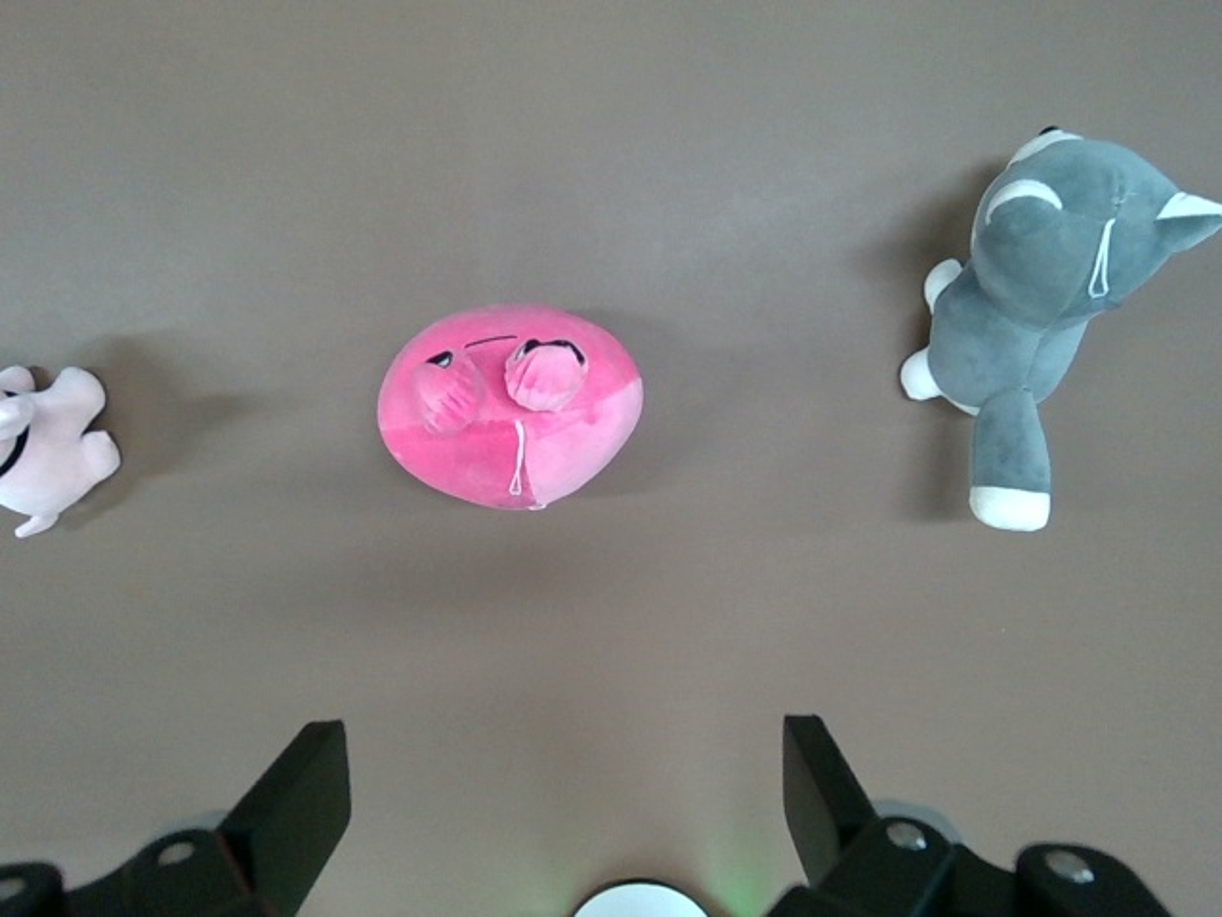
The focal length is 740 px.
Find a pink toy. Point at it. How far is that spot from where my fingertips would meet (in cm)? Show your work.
Where the fingertips would meet: pixel (566, 730), depth ≈ 16.4 cm
Pink toy: pixel (510, 405), depth ≈ 46.3 cm
Ahead = object depth - fingertip depth = 46.3 - 16.4 = 29.9 cm
Right of the fingertips ≈ -5.5 cm
Down from the fingertips ≈ -9.5 cm
Distance = sqrt(ahead^2 + right^2 + down^2) = sqrt(29.9^2 + (-5.5)^2 + (-9.5)^2) = 31.9 cm
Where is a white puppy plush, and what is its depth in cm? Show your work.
Location: (48, 449)
Opposite edges: (60, 373), (60, 514)
Size in the image = 514 - 373 = 141 px
Actual size ≈ 11.4 cm
Distance from the camera = focal length * actual size / size in the image = 740 * 11.4 / 141 = 59.8 cm
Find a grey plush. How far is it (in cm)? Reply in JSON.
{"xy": [1035, 295], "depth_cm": 47.3}
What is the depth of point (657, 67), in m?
0.566
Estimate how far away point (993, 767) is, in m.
0.677
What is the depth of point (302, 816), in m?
0.127
